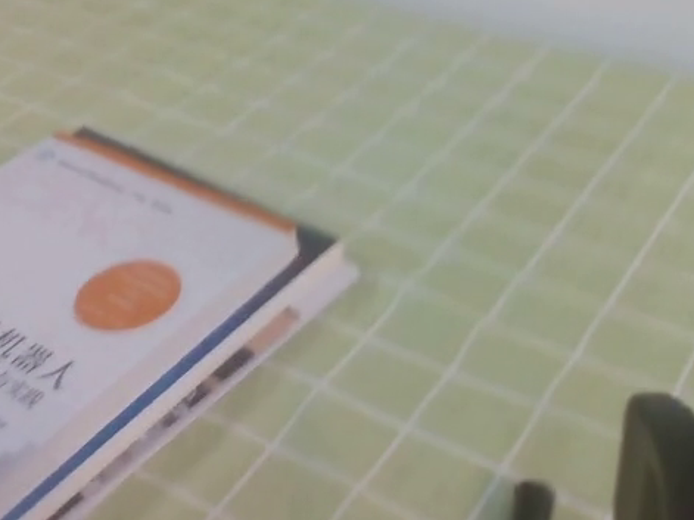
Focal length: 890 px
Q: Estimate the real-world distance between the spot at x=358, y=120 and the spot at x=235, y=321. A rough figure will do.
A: around 220 millimetres
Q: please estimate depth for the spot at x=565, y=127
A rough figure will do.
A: around 579 millimetres
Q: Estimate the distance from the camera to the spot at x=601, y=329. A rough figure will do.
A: around 437 millimetres
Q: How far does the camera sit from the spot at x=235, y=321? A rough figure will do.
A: around 440 millimetres
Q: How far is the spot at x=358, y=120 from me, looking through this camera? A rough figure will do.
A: around 609 millimetres
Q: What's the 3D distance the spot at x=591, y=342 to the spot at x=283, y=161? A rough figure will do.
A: around 242 millimetres
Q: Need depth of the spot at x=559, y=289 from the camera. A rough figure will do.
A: around 463 millimetres
